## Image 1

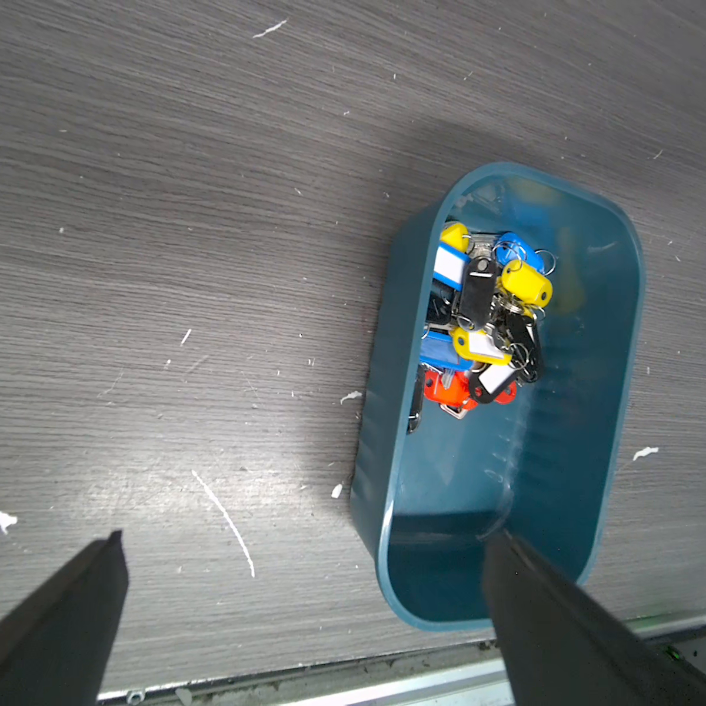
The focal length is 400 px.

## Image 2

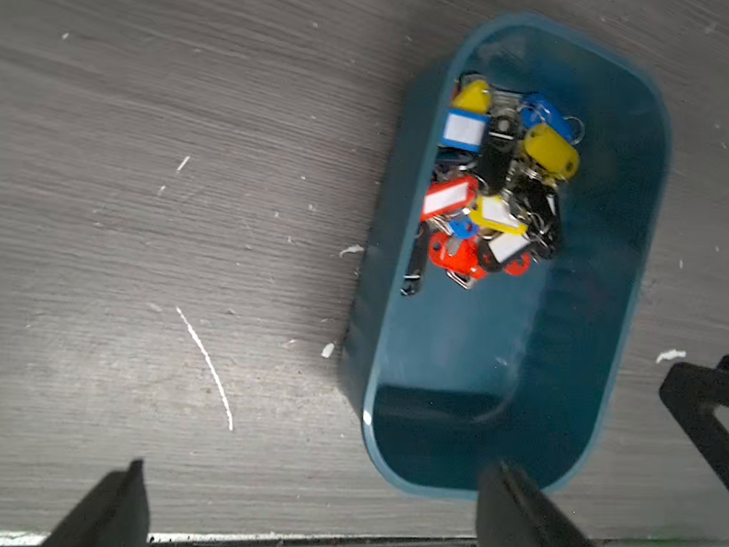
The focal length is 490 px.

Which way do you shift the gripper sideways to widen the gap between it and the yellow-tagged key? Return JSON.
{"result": "left"}
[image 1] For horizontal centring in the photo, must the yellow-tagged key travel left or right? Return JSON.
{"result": "left"}
